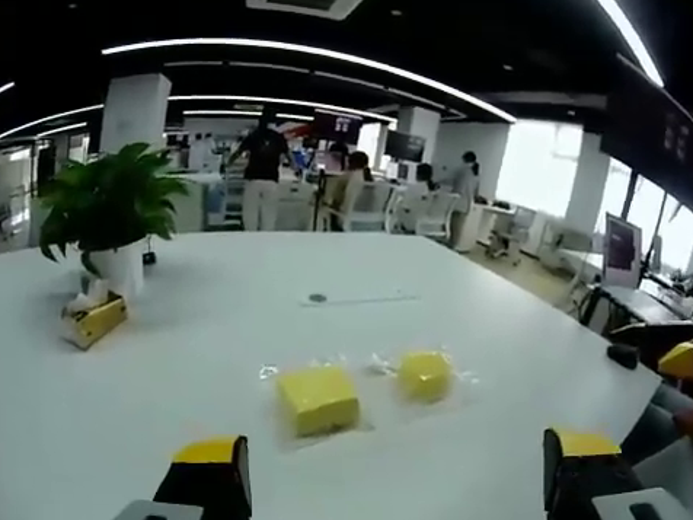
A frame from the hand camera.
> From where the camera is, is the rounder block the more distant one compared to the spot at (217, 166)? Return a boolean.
false
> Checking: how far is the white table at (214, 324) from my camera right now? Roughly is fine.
~53 centimeters
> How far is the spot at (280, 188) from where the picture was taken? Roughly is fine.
~311 centimeters
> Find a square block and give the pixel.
(318, 398)
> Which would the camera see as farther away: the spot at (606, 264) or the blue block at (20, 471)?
This photo doesn't show any blue block.
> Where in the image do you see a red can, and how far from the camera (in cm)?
This photo doesn't show any red can.
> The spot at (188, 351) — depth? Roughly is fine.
~44 centimeters
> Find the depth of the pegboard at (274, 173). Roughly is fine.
I don't see any pegboard in this image.
